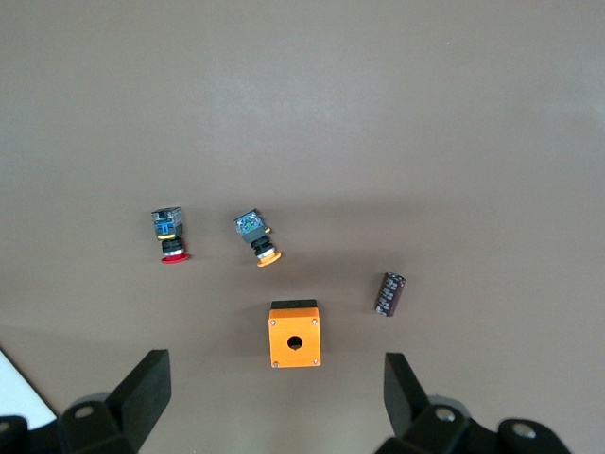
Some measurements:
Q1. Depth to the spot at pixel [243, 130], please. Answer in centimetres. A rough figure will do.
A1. 52 centimetres

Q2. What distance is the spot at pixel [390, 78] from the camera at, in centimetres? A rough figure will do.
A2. 51 centimetres

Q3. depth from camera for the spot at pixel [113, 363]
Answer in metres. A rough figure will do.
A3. 0.59 metres

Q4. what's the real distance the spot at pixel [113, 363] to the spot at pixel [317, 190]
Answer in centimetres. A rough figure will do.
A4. 43 centimetres

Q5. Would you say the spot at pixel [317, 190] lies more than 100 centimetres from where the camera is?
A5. no

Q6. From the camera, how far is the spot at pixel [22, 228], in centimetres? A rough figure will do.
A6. 54 centimetres

